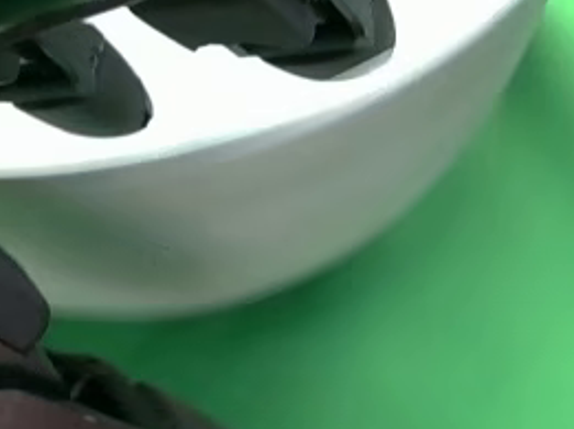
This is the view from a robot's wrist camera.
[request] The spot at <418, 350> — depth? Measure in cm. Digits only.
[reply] 21.5
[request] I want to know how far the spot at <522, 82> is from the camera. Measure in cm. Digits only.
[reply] 26.9
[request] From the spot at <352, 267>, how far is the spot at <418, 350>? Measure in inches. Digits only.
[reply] 1.2
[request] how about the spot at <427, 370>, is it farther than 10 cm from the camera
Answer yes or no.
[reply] yes
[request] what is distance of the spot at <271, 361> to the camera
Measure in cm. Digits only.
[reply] 21.6
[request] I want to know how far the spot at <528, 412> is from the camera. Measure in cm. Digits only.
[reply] 20.4
